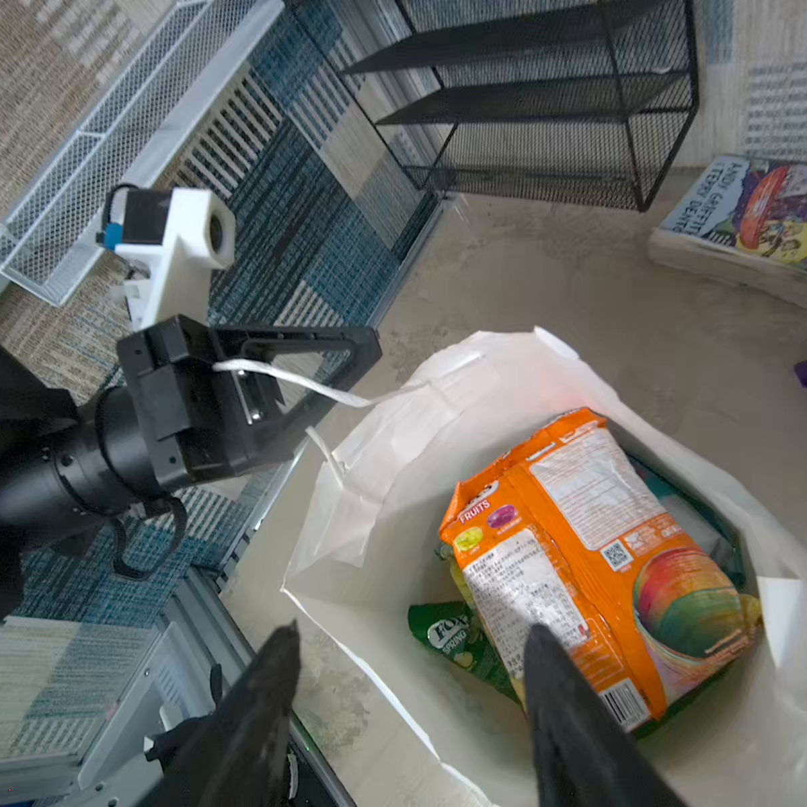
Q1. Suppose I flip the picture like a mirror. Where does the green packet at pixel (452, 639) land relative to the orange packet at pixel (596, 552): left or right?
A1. right

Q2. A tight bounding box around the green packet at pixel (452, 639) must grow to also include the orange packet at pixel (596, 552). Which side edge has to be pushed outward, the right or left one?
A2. right

